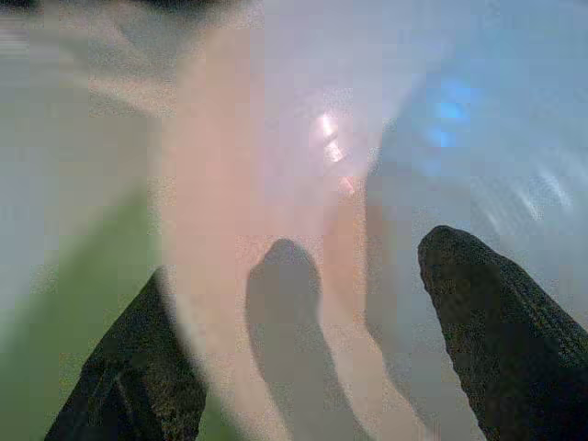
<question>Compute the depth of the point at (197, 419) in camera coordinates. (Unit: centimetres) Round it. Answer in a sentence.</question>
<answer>I'd estimate 8 centimetres.</answer>
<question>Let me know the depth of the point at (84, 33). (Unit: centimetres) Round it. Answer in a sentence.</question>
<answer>It's roughly 27 centimetres from the lens.</answer>
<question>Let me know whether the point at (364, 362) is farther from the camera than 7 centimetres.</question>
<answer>Yes</answer>
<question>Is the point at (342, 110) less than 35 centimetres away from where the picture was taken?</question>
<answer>Yes</answer>
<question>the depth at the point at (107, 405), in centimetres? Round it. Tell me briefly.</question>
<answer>Roughly 6 centimetres from the viewpoint.</answer>
